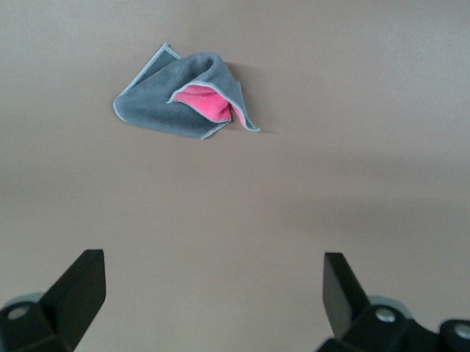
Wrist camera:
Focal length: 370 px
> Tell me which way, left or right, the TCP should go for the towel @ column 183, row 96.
left
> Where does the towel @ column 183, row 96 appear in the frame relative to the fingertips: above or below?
above
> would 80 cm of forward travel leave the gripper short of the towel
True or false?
false
